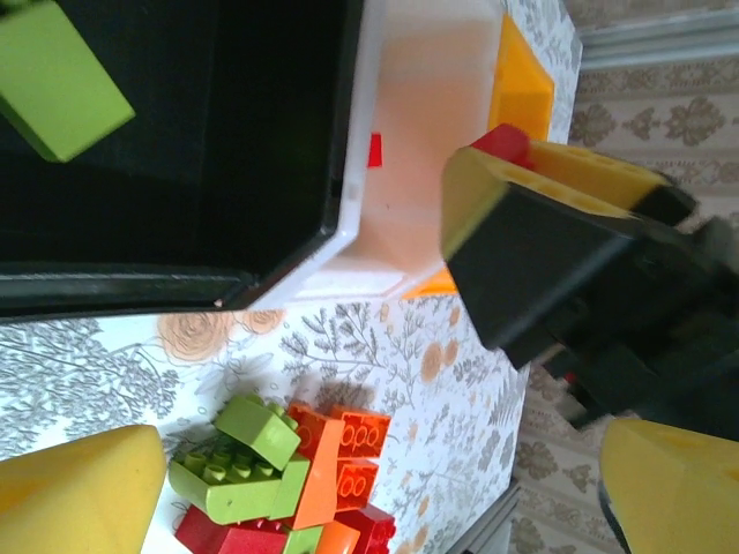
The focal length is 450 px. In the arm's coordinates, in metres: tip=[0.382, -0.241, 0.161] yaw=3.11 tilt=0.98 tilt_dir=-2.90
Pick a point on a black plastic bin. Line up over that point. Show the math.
Black plastic bin: at (186, 212)
Spot straight below the gripper: (80, 323)
Offset right in the picture ≈ 0.047 m
Offset up in the picture ≈ 0.039 m
Picture right, in the arm's axes = (cos(yaw), sin(yaw)) = (cos(3.11), sin(3.11)) = (-1.000, 0.032)
Picture up, in the arm's axes = (-sin(yaw), cos(yaw)) = (-0.032, -1.000)
Move = offset right · picture right + offset up · picture up = 0.047 · (-1.000, 0.032) + 0.039 · (-0.032, -1.000) = (-0.048, -0.037) m
Target = tip + move = (0.382, -0.241) + (-0.048, -0.037) = (0.334, -0.278) m
Length of the move = √((-0.048)² + (-0.037)²) = 0.061 m
Already lined up (within 0.02 m)? 0.061 ≥ 0.02, so no
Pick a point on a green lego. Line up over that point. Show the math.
Green lego: at (262, 427)
Spot straight below the gripper: (80, 323)
Offset right in the picture ≈ 0.061 m
Offset up in the picture ≈ -0.067 m
Picture right, in the arm's axes = (cos(yaw), sin(yaw)) = (cos(3.11), sin(3.11)) = (-1.000, 0.032)
Picture up, in the arm's axes = (-sin(yaw), cos(yaw)) = (-0.032, -1.000)
Move = offset right · picture right + offset up · picture up = 0.061 · (-1.000, 0.032) + (-0.067) · (-0.032, -1.000) = (-0.059, 0.069) m
Target = tip + move = (0.382, -0.241) + (-0.059, 0.069) = (0.323, -0.172) m
Length of the move = √((-0.059)² + 0.069²) = 0.091 m
Already lined up (within 0.02 m)? 0.091 ≥ 0.02, so no
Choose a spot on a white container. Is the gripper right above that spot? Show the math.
White container: at (440, 49)
Spot straight below the gripper: (80, 323)
Offset right in the picture ≈ 0.191 m
Offset up in the picture ≈ 0.126 m
Picture right, in the arm's axes = (cos(yaw), sin(yaw)) = (cos(3.11), sin(3.11)) = (-1.000, 0.032)
Picture up, in the arm's axes = (-sin(yaw), cos(yaw)) = (-0.032, -1.000)
Move = offset right · picture right + offset up · picture up = 0.191 · (-1.000, 0.032) + 0.126 · (-0.032, -1.000) = (-0.195, -0.120) m
Target = tip + move = (0.382, -0.241) + (-0.195, -0.120) = (0.187, -0.361) m
Length of the move = √((-0.195)² + (-0.120)²) = 0.229 m
Lined up (within 0.02 m)? 0.229 ≥ 0.02, so no
